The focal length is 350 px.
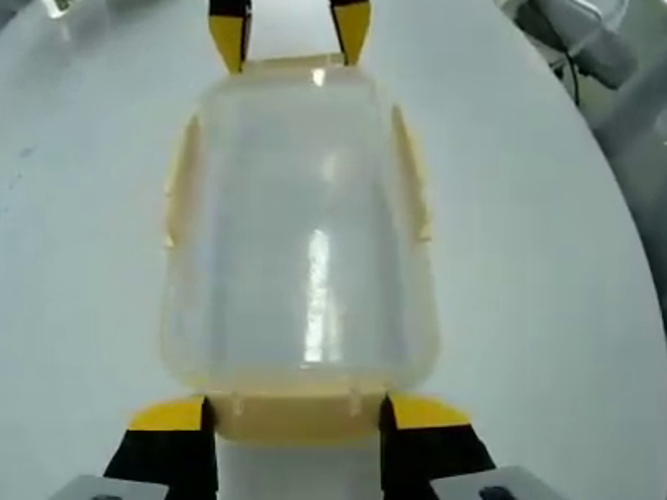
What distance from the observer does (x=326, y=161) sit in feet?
0.757

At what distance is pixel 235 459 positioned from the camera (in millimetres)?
164

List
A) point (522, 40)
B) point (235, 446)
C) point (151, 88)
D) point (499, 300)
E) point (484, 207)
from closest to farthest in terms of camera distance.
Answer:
1. point (235, 446)
2. point (499, 300)
3. point (484, 207)
4. point (151, 88)
5. point (522, 40)

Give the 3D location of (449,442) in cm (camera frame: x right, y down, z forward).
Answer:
(3.1, 5.0, 7.8)

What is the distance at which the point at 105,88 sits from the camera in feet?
0.979

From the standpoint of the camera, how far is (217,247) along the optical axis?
0.667ft

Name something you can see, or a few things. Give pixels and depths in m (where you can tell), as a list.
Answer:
- yellow end latch (297,418): 0.110 m
- clear plastic container (302,232)
- white table (7,265): 0.206 m

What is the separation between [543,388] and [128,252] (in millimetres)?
292

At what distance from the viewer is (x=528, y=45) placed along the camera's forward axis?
0.339 meters

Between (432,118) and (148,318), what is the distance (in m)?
0.262

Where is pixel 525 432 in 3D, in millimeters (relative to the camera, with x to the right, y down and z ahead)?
(119, 111, 170)

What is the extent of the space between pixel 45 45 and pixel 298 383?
2.209ft

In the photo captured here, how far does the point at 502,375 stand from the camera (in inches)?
7.32

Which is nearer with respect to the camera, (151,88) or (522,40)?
(151,88)

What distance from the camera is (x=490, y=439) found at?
0.556 ft

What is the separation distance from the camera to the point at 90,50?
0.343 meters

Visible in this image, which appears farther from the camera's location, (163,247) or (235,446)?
(163,247)

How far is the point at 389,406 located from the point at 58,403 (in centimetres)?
21.7
